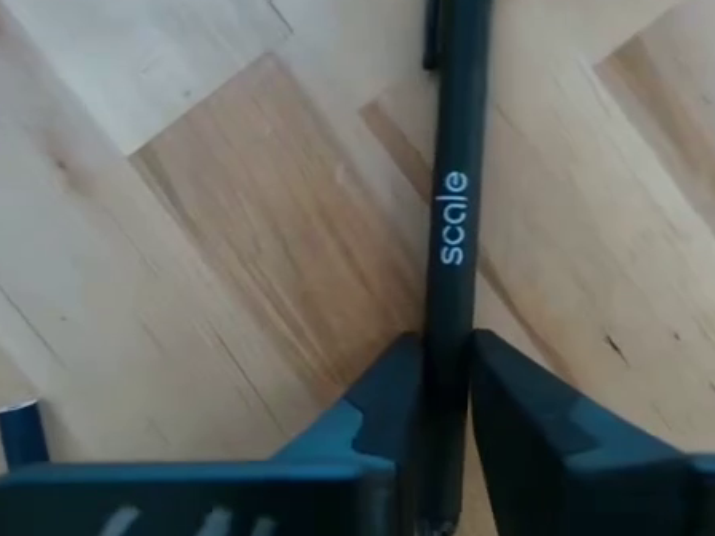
**Tell me which of the surface at (516, 388) and the surface at (345, 267) is more distant from the lens.**
the surface at (345, 267)

**Tell me how far into the scene the smooth black pen at (449, 216) sits, measured from the camera. (in mm)**
around 98 mm

**Measure how far the surface at (516, 388) and the surface at (647, 29) are from each other. (in mm)**
around 83 mm

**Give the depth of the surface at (139, 224) relative to the camera. (in mm)**
around 109 mm

